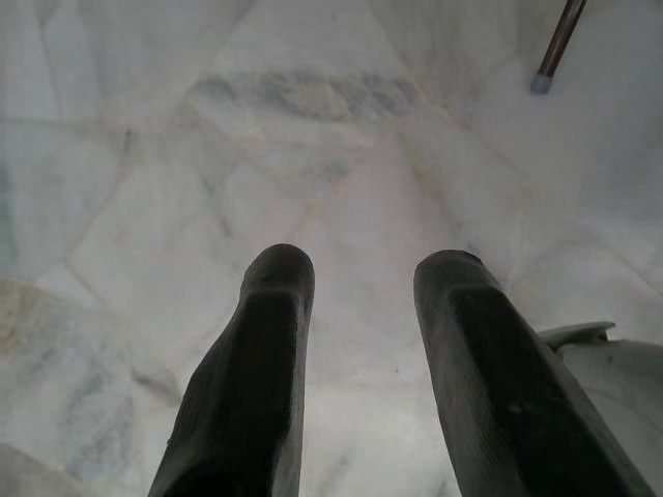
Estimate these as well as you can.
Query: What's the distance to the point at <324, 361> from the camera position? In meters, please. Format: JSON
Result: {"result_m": 0.660}
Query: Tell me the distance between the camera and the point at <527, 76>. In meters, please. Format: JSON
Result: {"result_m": 0.595}
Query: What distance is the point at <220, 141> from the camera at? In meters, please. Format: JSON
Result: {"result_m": 0.697}
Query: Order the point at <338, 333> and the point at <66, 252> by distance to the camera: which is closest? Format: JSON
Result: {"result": "point at <338, 333>"}
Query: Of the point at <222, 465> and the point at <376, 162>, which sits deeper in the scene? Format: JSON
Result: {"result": "point at <376, 162>"}
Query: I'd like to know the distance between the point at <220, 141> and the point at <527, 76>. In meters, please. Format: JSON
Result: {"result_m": 0.479}
